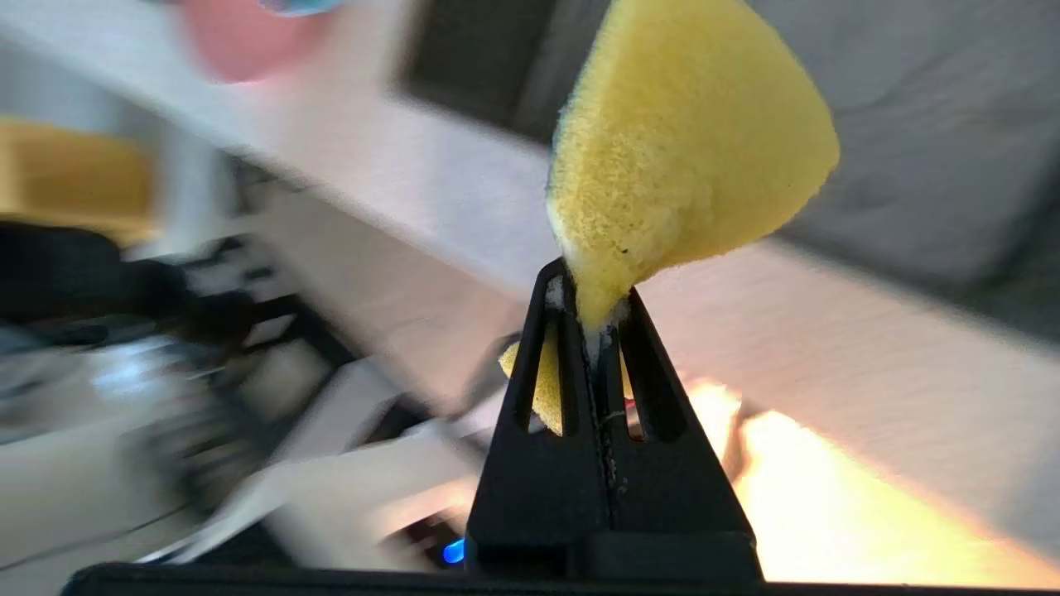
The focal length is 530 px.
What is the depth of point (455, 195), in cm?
43.3
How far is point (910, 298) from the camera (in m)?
0.300
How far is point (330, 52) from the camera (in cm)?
47.4
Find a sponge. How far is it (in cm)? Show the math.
Location: (697, 143)
Endpoints: (547, 204), (792, 56)
Apparent size = sqrt((792 - 547)^2 + (204 - 56)^2) = 286 px
Real size ≈ 5.5 cm
Depth = focal length * real size / apparent size = 530 * 5.5 / 286 = 10.2 cm
